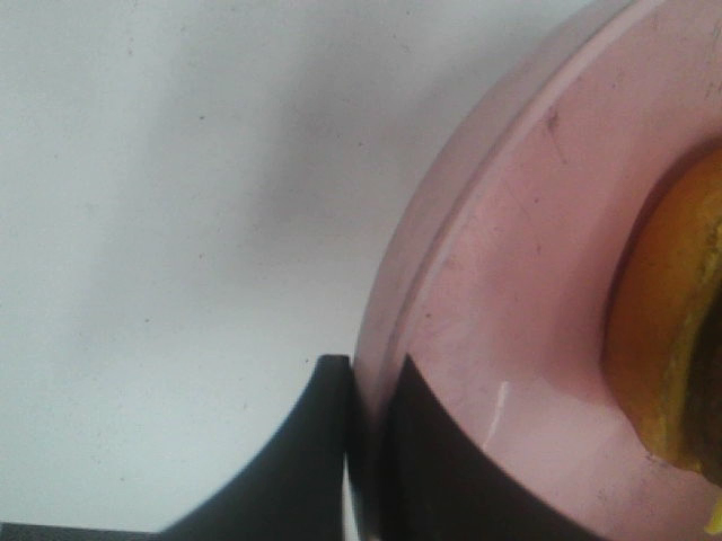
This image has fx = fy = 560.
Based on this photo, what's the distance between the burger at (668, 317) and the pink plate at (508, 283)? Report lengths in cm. ~4.0 centimeters.
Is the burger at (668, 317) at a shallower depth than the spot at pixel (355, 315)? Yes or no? Yes.
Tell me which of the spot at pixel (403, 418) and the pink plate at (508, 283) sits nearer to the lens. The spot at pixel (403, 418).
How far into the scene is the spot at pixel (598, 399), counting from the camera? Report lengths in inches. ~5.4 inches.
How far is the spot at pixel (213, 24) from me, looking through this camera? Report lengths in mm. ~177 millimeters.
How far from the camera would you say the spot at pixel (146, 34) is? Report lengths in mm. ~171 millimeters.
